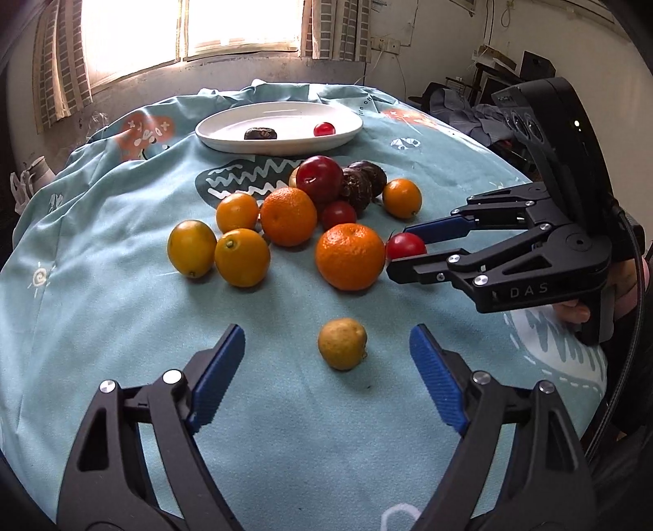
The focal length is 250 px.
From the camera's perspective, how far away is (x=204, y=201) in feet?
0.74

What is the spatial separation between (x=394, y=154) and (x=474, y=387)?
12.59 inches

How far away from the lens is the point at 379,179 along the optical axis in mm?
225

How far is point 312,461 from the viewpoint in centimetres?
9.1

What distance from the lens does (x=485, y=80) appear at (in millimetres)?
1049

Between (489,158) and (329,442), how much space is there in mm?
532

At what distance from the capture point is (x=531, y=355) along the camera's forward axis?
126 mm

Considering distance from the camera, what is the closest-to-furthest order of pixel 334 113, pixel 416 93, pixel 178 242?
pixel 178 242 < pixel 334 113 < pixel 416 93

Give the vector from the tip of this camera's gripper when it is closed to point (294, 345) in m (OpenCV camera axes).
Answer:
(-0.019, 0.016, 0.009)

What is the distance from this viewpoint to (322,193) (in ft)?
0.62

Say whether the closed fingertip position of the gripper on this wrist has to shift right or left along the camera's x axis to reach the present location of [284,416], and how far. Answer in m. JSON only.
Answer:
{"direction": "left", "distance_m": 0.021}

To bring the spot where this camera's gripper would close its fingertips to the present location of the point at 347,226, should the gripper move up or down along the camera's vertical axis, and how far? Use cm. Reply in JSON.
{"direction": "up", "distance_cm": 5.6}

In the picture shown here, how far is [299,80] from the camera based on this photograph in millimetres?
995

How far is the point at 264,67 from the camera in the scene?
88.4cm

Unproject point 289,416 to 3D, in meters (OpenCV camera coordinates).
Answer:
(-0.019, 0.080, 0.109)

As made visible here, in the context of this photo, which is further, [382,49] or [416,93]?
[416,93]

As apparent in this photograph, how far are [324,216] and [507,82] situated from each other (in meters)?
1.66

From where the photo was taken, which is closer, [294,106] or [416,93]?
[294,106]

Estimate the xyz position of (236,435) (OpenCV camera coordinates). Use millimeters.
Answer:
(-45, 89, 97)

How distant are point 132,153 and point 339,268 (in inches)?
15.18

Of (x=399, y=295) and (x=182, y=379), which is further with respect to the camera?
(x=399, y=295)

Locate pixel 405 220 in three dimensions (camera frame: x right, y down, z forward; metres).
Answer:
(0.077, -0.037, 0.231)

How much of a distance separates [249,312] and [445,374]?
0.394ft

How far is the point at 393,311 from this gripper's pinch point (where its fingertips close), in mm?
54

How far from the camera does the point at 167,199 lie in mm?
214

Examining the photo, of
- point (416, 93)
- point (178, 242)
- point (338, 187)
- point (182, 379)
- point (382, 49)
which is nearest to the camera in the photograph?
point (182, 379)

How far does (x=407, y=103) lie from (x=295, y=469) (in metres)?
1.61
